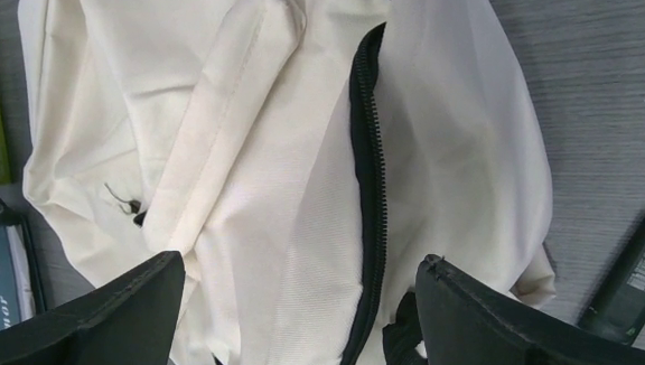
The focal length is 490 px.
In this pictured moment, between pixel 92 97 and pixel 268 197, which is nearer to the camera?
pixel 268 197

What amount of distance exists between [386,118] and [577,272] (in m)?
0.168

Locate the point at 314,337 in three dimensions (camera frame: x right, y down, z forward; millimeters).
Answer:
(-4, 67, 206)

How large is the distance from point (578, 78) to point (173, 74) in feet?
0.741

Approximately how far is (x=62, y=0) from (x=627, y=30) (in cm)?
35.4

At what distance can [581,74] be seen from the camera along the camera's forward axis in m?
0.266

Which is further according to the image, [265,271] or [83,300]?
[265,271]

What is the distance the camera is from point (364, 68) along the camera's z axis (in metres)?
0.176

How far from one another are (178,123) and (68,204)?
0.207 metres

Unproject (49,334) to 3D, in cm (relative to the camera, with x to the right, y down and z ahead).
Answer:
(-4.7, 2.6, 8.0)

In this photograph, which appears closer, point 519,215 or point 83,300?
point 83,300

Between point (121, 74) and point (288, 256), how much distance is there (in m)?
0.166

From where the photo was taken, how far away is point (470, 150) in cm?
20.4

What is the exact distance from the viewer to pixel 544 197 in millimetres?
223

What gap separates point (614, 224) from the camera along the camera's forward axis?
269mm

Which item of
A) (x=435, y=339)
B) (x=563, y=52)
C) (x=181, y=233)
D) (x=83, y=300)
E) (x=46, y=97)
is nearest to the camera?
(x=83, y=300)

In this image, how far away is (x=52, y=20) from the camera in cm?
34.4

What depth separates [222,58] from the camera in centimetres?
26.1

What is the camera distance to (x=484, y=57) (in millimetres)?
205

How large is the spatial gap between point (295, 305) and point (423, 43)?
0.388 feet

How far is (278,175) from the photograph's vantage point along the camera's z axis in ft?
0.948

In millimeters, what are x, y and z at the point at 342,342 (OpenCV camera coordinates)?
(8, 68, 203)

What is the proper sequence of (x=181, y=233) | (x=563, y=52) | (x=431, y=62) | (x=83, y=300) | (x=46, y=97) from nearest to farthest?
(x=83, y=300)
(x=431, y=62)
(x=563, y=52)
(x=181, y=233)
(x=46, y=97)
